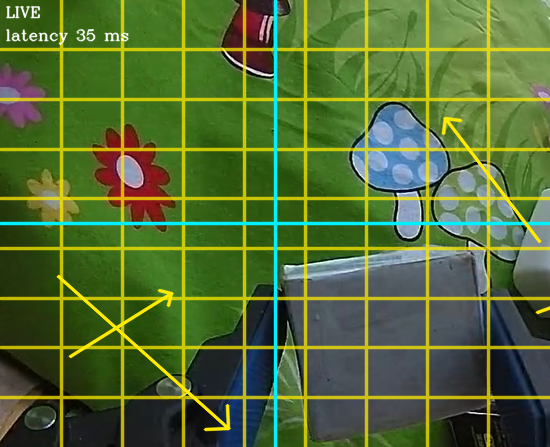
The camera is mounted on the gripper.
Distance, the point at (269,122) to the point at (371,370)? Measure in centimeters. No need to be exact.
12

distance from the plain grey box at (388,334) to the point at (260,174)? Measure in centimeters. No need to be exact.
10

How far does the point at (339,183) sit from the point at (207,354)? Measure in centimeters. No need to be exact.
11

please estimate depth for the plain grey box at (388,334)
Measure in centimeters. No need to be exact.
10

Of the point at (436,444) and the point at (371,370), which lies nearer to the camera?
point at (371,370)

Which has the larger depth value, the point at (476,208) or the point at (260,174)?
point at (476,208)

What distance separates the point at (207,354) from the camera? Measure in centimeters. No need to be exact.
9

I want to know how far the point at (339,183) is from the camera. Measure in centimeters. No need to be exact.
19

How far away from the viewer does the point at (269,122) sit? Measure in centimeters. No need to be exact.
19

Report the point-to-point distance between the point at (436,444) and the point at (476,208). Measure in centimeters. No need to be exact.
11

